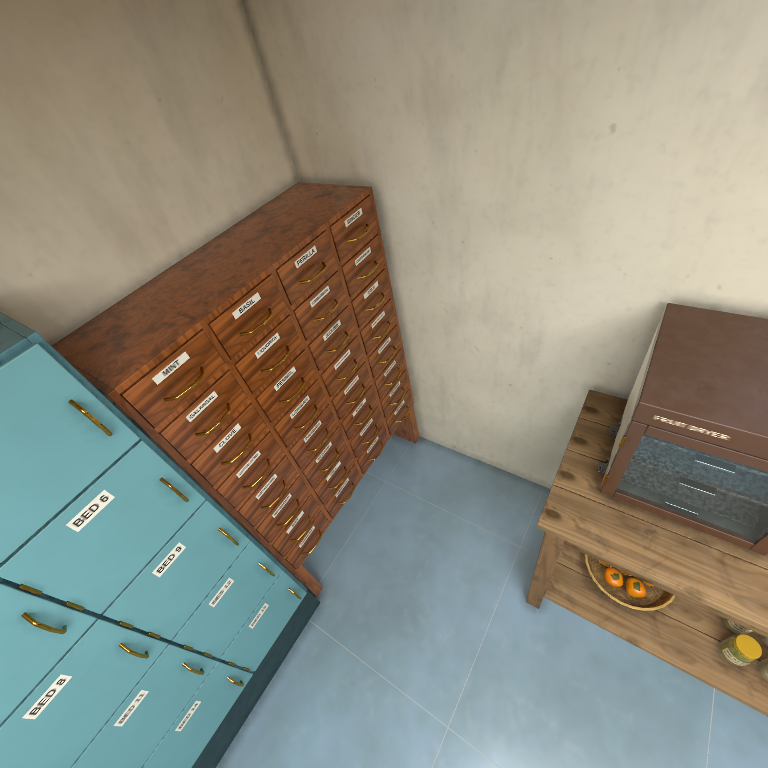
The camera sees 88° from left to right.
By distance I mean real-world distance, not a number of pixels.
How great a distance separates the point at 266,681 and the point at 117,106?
2156mm

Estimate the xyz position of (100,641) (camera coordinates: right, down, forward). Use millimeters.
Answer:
(-689, 626, 965)

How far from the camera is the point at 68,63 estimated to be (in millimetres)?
925

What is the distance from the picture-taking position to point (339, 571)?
2.05 m

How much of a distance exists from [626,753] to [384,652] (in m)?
0.94

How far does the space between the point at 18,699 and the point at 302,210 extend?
145.9cm

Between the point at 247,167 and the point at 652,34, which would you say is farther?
the point at 247,167

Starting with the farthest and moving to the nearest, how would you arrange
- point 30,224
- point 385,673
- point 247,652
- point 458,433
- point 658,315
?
point 458,433 → point 385,673 → point 247,652 → point 658,315 → point 30,224

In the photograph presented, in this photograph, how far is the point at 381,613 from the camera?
1879mm

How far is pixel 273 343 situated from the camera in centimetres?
122.1

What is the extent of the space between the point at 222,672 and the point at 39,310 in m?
1.31

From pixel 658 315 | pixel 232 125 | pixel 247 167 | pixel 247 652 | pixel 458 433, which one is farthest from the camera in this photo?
pixel 458 433

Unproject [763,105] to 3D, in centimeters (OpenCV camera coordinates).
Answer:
(75.3, -55.3, 78.8)

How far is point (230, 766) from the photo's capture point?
160.2 centimetres

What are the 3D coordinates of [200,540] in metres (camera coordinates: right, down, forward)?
(-0.527, 0.449, 1.140)

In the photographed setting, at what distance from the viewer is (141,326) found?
103.6 cm

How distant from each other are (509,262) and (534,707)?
170.1 centimetres

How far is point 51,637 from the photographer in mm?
862

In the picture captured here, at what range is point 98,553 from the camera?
2.938 ft

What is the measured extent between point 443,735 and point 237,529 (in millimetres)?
1185

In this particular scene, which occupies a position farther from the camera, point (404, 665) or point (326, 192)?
point (404, 665)

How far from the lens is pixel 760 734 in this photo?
4.598 feet
